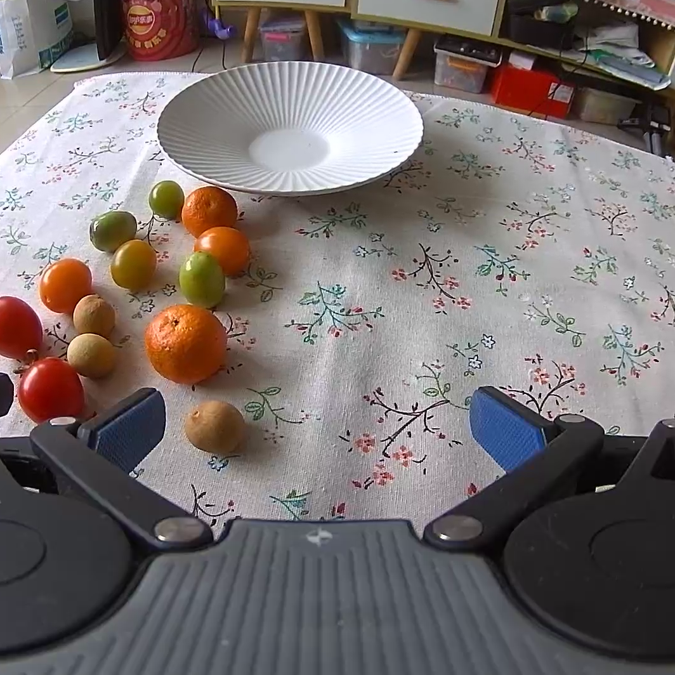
Moving the tomato at 12,330 away from the photo's centre by pushing: which side is the pusher on, left or right? right
Measuring how far the tomato at 12,330 is from the small brown kiwi-like fruit at 213,427, with the tape's end hooked on the small brown kiwi-like fruit at 213,427, which way does the tape run across the photo: right or left? left
